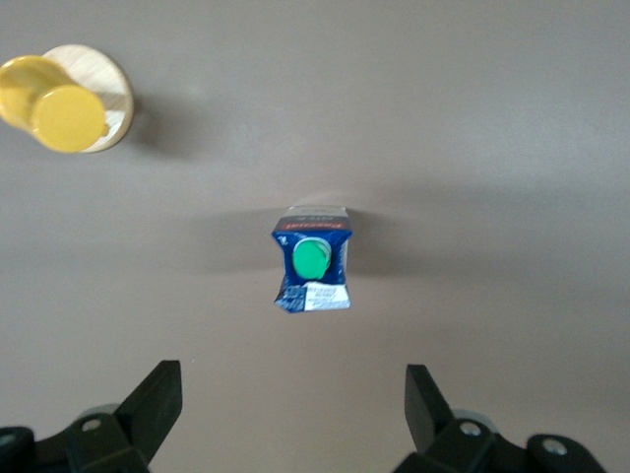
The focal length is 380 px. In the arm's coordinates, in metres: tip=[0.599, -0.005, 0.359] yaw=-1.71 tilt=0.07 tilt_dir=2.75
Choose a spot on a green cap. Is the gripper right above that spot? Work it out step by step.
Green cap: pixel (311, 251)
Going straight down, the gripper lands at: (309, 282)
Offset right in the picture ~ 0.002 m
Offset up in the picture ~ 0.028 m
Picture right, in the arm's axes = (cos(yaw), sin(yaw)) = (cos(-1.71), sin(-1.71)) = (-0.139, -0.990)
Picture up, in the arm's axes = (-sin(yaw), cos(yaw)) = (0.990, -0.139)
Move = offset right * picture right + offset up * picture up = 0.002 * (-0.139, -0.990) + 0.028 * (0.990, -0.139) = (0.027, -0.006) m
Target = tip + move = (0.599, -0.005) + (0.027, -0.006) = (0.626, -0.011) m
Length of the move = sqrt(0.027**2 + (-0.006)**2) = 0.028 m
Lined up (within 0.02 m)? 0.028 >= 0.02, so no
